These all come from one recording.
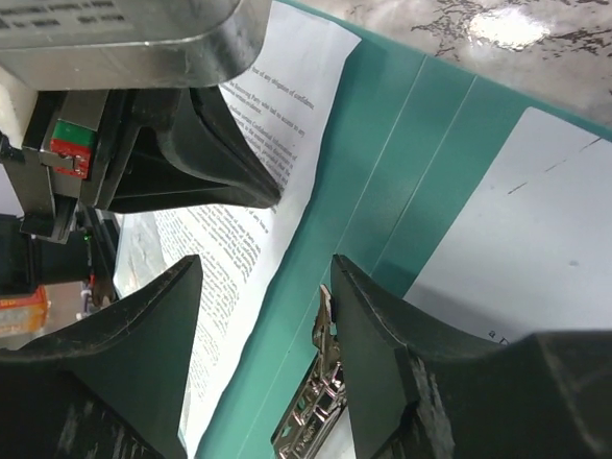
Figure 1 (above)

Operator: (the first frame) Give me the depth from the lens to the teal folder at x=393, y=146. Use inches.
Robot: 6.0 in.
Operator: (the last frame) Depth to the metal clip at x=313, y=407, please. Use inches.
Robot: 6.8 in.
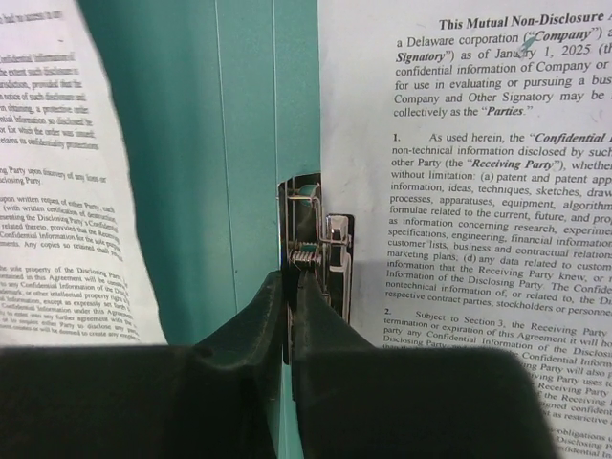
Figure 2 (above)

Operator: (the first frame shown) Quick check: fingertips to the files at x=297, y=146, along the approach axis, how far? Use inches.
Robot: 2.6 in.
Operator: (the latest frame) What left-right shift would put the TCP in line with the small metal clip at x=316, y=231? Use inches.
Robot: 0.4 in right.
